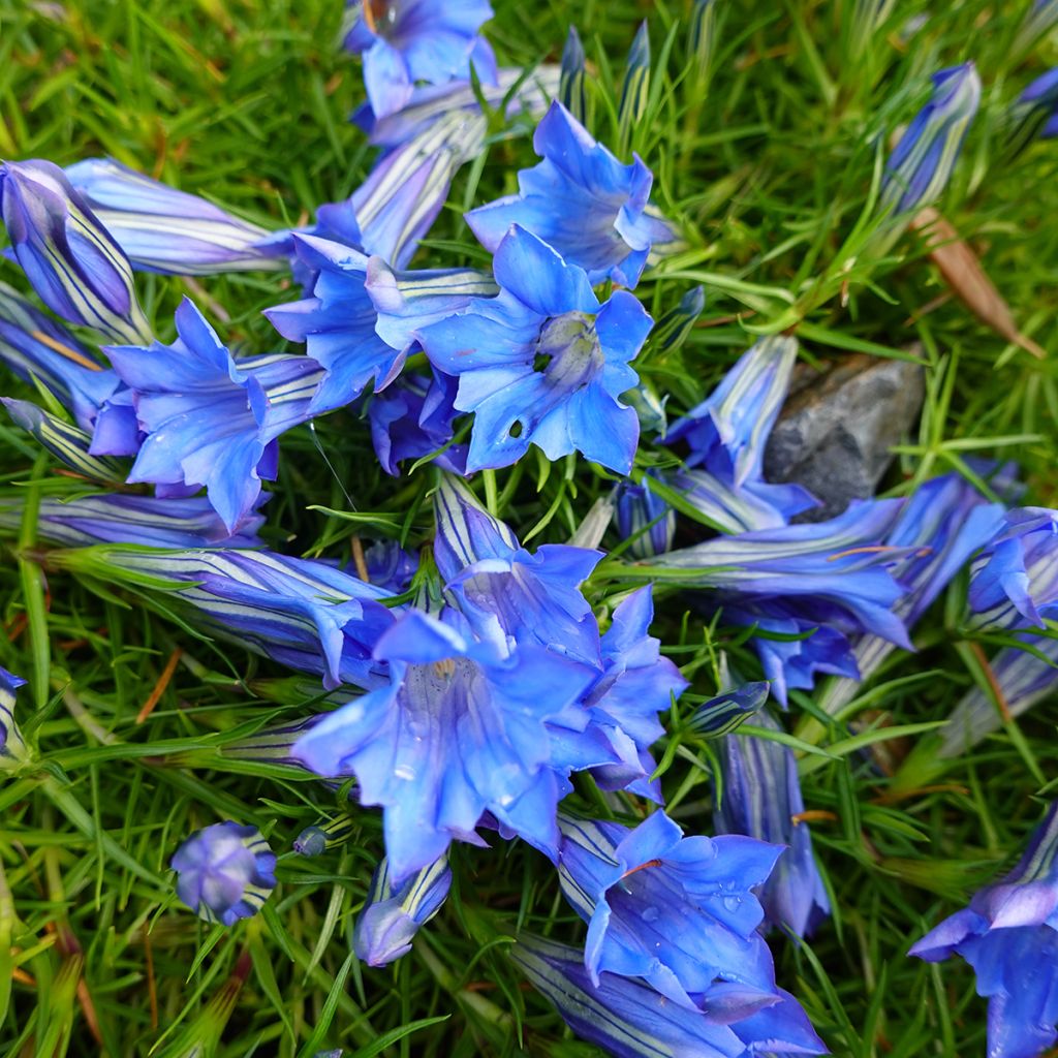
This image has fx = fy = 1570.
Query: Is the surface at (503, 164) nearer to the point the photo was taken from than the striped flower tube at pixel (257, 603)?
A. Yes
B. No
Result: B. No
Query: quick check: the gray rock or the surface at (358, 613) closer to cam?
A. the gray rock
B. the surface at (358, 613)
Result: B. the surface at (358, 613)
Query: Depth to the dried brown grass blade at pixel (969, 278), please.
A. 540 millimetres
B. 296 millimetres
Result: B. 296 millimetres
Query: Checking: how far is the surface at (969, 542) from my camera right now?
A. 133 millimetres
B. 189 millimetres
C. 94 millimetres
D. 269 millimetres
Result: D. 269 millimetres
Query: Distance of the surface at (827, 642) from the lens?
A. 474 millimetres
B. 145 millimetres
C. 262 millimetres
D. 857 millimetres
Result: C. 262 millimetres
